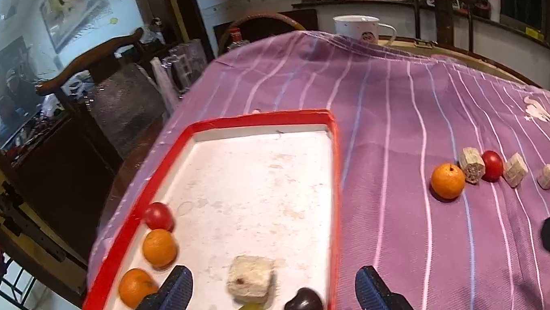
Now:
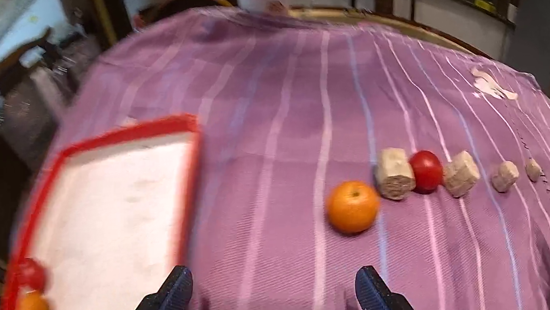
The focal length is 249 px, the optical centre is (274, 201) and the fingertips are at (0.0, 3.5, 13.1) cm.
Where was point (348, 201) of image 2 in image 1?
[446, 173]
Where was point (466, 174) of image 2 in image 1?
[518, 167]
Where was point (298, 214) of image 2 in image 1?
[411, 185]
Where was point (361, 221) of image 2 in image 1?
[455, 189]
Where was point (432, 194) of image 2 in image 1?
[496, 182]
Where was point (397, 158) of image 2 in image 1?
[473, 153]
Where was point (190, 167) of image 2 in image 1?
[332, 147]
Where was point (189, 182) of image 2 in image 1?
[333, 158]
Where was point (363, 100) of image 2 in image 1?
[444, 116]
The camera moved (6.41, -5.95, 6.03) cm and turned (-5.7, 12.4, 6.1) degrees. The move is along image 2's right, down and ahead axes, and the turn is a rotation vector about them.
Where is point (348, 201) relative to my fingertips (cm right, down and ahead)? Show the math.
Same point in image 1: (446, 173)
Lens distortion: too large to triangulate
Depth by eye ≈ 15.2 cm
Right of the camera ≈ 4.7 cm
Down from the camera ≈ 0.0 cm
From the fingertips = (right, down, depth) - fingertips = (4.7, 0.0, 15.2) - (0.0, 3.5, 13.1) = (4.7, -3.5, 2.1) cm
Would the fingertips close on that exact spot? no
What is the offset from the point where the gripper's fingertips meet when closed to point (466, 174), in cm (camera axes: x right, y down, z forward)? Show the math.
Same point in image 1: (518, 167)
Lens distortion: too large to triangulate
Depth by eye ≈ 15.4 cm
Right of the camera ≈ 15.3 cm
Down from the camera ≈ -2.1 cm
From the fingertips = (right, down, depth) - fingertips = (15.3, -2.1, 15.4) - (0.0, 3.5, 13.1) = (15.3, -5.6, 2.3) cm
Would the fingertips close on that exact spot? no
